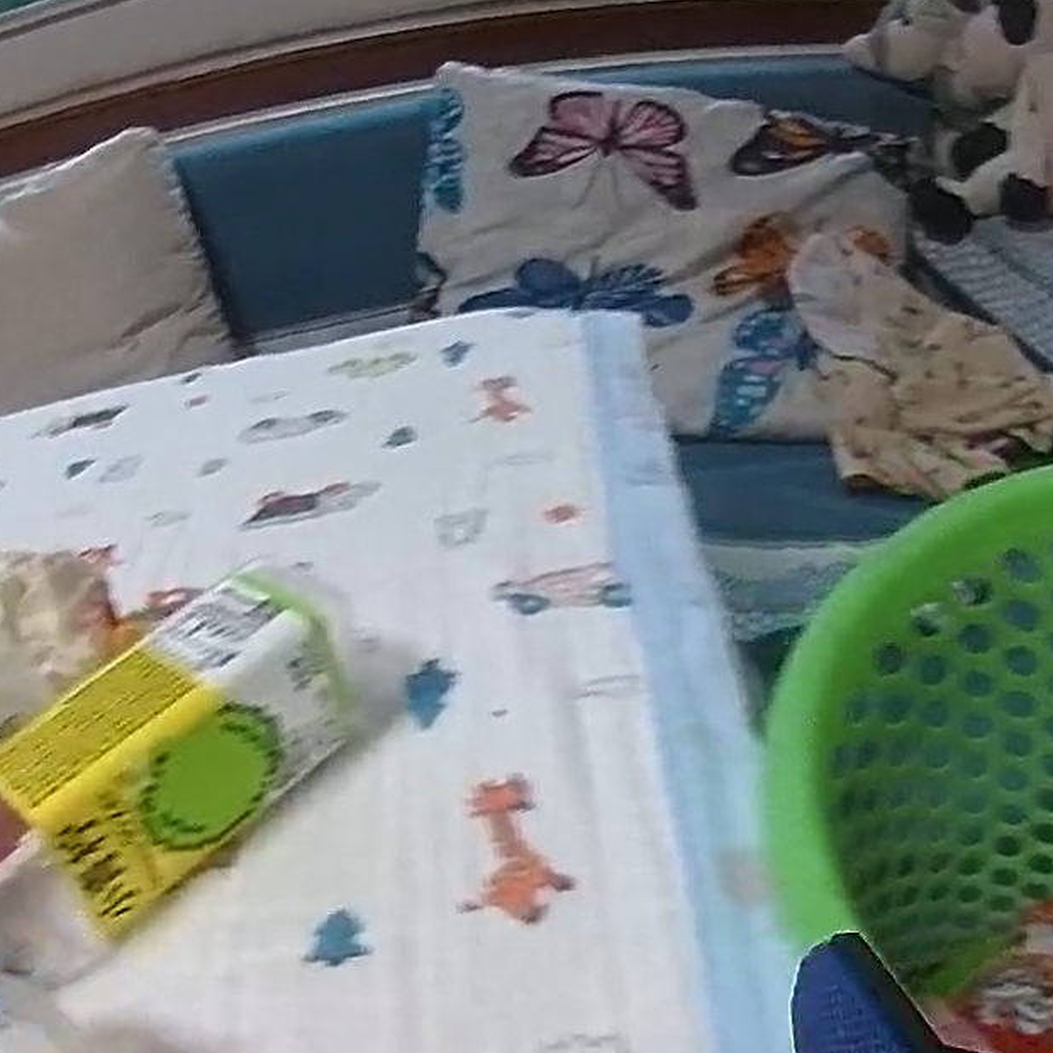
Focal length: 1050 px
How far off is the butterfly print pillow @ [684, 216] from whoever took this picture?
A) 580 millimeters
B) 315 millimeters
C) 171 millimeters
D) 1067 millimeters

D)

